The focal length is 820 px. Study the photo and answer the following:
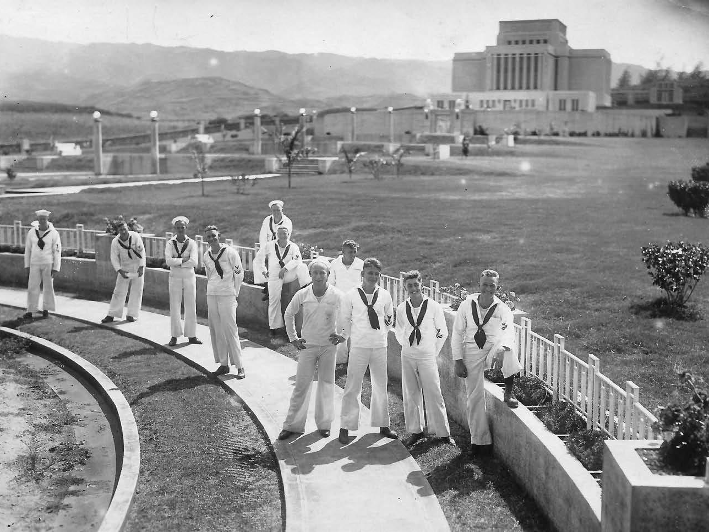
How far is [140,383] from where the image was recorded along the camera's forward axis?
9277 millimetres

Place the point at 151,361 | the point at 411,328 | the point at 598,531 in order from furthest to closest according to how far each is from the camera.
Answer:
the point at 151,361, the point at 411,328, the point at 598,531

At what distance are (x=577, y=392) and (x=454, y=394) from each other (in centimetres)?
187

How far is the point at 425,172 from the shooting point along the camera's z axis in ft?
101

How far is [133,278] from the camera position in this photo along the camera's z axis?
12430mm

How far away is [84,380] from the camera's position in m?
9.87

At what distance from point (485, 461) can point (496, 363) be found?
884mm

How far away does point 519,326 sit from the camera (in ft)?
25.0

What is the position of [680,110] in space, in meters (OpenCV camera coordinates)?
(23.14, -11.05, 58.37)

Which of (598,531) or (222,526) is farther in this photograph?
(222,526)

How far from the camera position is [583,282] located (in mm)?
12668

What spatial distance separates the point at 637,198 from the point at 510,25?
55.1 metres

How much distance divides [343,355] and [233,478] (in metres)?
3.66

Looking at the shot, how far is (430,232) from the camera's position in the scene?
56.8 ft

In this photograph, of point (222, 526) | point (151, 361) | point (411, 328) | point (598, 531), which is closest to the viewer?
point (598, 531)

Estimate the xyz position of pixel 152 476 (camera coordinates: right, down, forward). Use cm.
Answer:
(-165, 172, 665)

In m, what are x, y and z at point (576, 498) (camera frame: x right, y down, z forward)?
(1.40, 1.46, 5.15)

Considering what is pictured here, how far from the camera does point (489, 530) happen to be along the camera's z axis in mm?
5675

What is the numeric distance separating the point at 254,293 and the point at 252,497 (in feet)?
20.9

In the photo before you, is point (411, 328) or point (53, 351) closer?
point (411, 328)

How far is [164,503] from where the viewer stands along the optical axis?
616 cm

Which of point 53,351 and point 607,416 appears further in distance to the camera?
point 53,351

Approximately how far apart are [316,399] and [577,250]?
8.87 metres
